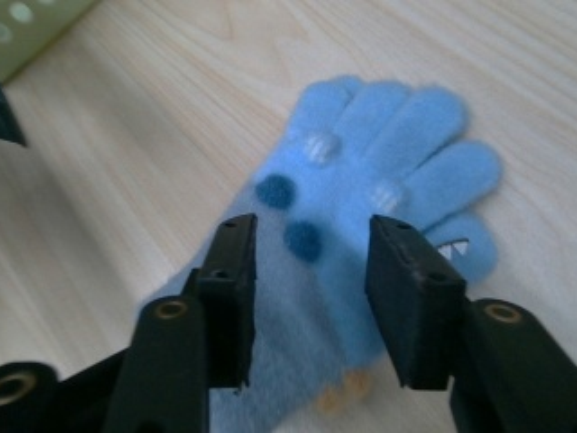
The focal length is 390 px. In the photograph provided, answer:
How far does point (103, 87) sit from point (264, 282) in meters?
0.14

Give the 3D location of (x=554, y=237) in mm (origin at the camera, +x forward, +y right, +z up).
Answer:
(134, 89, -7)

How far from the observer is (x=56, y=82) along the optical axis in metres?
0.21

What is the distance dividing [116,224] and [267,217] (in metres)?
0.08

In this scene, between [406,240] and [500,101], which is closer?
[406,240]

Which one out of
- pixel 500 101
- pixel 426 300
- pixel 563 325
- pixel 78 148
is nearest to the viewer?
pixel 426 300

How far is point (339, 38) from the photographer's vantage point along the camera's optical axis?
0.17 m

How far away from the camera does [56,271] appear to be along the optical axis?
0.17m

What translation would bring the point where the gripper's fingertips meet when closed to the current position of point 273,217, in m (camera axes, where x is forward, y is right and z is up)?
(0.018, -0.010, 0.006)

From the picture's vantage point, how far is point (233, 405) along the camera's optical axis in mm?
113

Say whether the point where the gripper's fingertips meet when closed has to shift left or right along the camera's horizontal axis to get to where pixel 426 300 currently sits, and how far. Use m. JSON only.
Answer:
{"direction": "right", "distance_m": 0.020}

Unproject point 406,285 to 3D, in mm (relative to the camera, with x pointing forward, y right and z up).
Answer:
(75, 22, -13)

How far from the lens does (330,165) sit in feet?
0.45

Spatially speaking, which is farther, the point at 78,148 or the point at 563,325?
the point at 78,148

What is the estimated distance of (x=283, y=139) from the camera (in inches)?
5.70

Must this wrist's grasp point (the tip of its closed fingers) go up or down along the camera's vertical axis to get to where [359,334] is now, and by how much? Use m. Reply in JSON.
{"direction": "down", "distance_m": 0.028}

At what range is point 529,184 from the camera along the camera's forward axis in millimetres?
140

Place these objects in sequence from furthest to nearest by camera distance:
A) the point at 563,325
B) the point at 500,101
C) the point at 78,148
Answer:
1. the point at 78,148
2. the point at 500,101
3. the point at 563,325

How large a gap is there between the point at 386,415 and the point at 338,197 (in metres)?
0.07

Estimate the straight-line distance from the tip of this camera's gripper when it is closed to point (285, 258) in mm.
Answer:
18

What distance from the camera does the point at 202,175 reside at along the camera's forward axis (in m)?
0.17

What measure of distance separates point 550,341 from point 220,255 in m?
0.06

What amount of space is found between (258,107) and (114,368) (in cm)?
13.3

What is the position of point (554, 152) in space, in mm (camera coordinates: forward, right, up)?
(141, 94, 23)

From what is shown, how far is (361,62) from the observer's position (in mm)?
168

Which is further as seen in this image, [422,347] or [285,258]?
[285,258]

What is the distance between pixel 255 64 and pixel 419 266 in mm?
139
